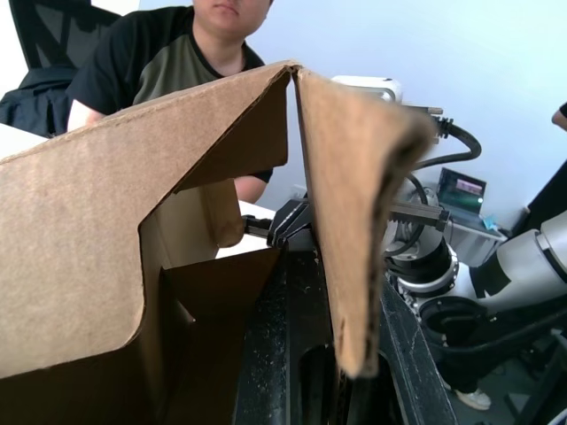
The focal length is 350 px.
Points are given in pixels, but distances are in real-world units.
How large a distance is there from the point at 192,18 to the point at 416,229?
764 mm

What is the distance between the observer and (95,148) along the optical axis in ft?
0.212

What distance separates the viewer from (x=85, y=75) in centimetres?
78.8

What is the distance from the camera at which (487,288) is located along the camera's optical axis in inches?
13.62

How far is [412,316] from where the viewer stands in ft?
0.222

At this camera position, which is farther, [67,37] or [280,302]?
[67,37]

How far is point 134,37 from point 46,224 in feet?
2.851

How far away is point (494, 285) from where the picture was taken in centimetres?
34.0

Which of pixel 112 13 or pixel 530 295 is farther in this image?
pixel 112 13

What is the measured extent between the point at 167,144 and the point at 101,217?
0.017m

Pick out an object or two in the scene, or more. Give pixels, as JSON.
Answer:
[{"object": "box", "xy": [355, 222]}]

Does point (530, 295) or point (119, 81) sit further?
point (119, 81)

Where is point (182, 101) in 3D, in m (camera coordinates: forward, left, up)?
(0.064, 0.018, 0.020)

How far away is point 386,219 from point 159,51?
2.882 feet

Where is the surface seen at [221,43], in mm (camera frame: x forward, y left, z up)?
(801, 145, 384)

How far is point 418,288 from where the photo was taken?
35.4cm

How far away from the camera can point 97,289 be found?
6.1 centimetres

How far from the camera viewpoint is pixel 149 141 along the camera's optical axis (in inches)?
2.49
